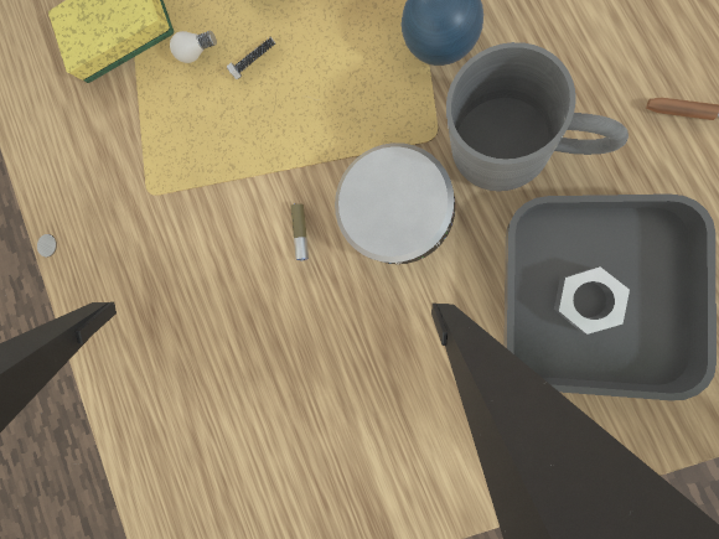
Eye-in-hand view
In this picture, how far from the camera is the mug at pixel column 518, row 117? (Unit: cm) 33.5 centimeters
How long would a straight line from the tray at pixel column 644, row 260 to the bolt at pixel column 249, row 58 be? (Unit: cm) 33.5 centimeters
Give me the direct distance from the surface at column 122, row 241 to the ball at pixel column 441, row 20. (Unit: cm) 32.1 centimeters
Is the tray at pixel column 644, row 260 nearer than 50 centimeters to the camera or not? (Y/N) Y
